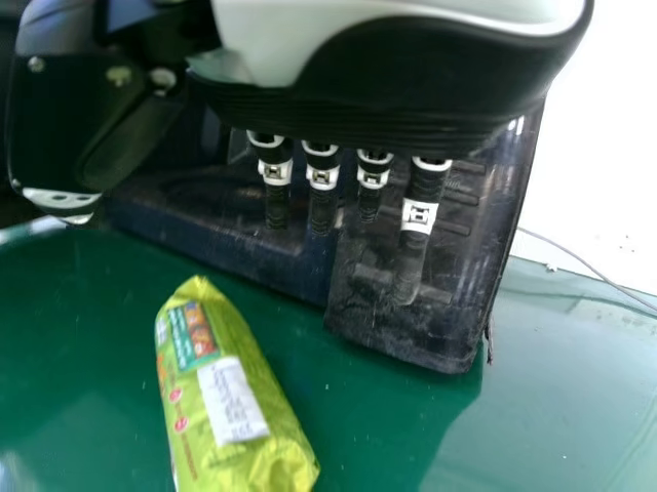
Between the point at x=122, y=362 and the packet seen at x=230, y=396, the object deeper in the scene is the point at x=122, y=362.
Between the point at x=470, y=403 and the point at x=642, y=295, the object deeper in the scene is the point at x=642, y=295.
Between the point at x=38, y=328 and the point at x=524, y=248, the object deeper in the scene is the point at x=524, y=248.
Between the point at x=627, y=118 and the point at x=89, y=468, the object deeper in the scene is the point at x=627, y=118.
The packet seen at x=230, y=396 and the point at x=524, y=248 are 53.7 centimetres apart.
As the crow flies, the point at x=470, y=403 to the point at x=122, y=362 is 22.0 centimetres.
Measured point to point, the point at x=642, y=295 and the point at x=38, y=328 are 72.8 centimetres apart.
